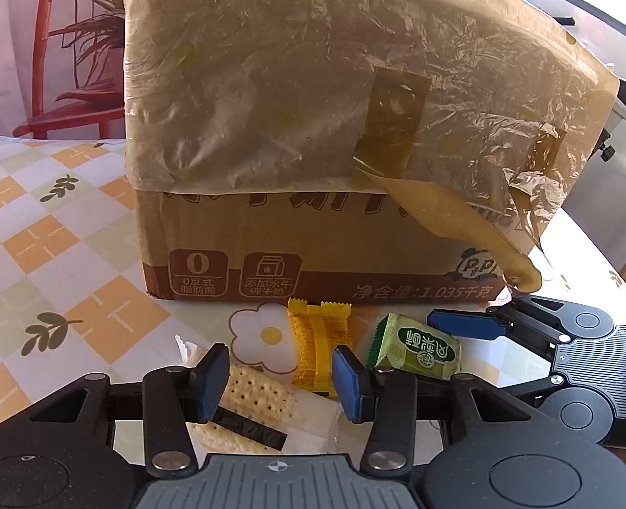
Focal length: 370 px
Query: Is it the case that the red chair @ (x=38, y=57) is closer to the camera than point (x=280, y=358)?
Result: no
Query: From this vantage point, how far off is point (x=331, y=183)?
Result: around 191 mm
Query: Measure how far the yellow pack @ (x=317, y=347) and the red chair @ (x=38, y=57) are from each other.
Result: around 614 mm
